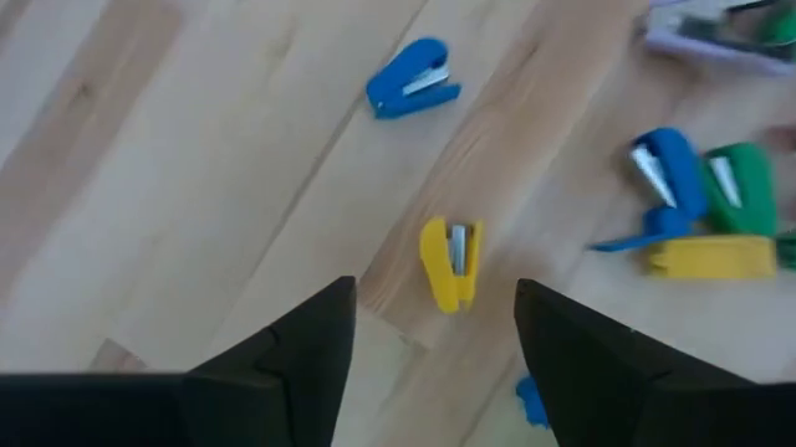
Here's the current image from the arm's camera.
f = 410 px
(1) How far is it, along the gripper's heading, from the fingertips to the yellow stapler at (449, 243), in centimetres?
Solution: 6.1
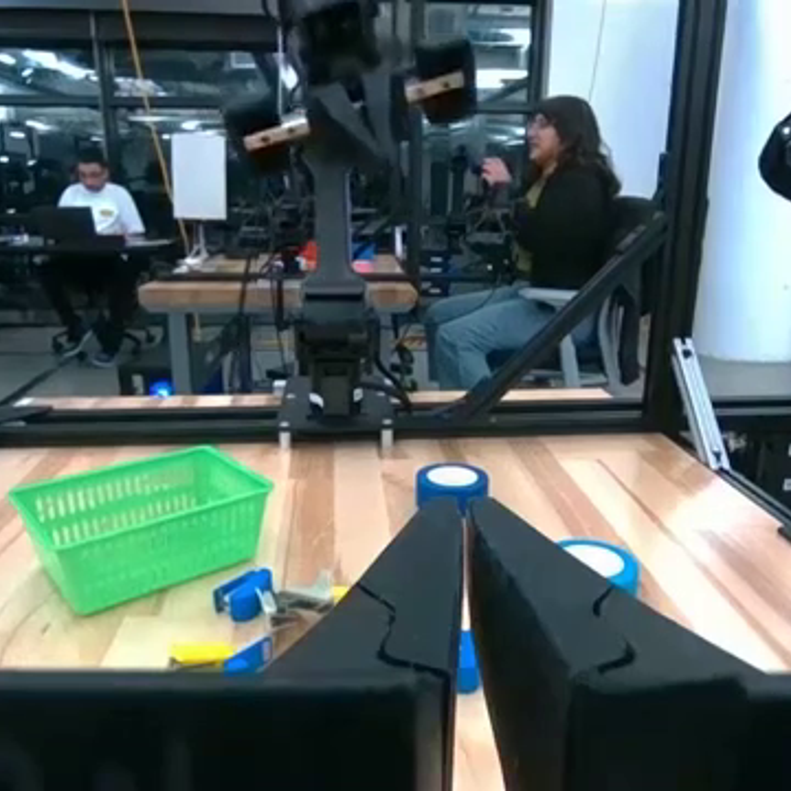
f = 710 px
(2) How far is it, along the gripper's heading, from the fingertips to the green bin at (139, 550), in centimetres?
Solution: 29.1
